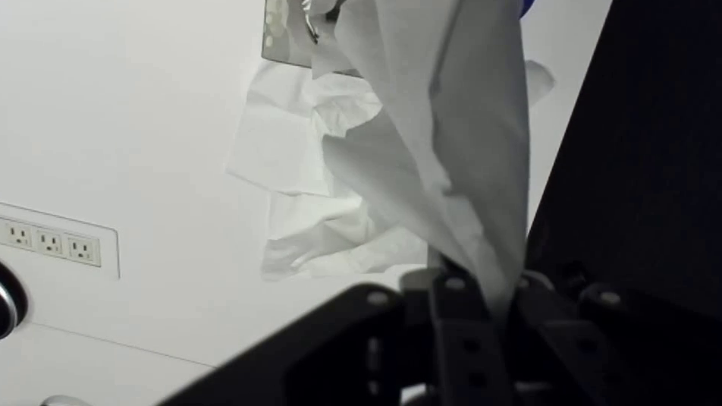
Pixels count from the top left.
1. I need to know: is the spot at (506, 402) nearer the camera than the spot at (170, 286) is? Return a boolean.
true
2. I need to know: is the spot at (262, 278) nearer the camera than the spot at (58, 59) is? Return a boolean.
false
3. I need to know: is the spot at (700, 192) nearer the camera than the spot at (142, 254) is? Return a boolean.
false
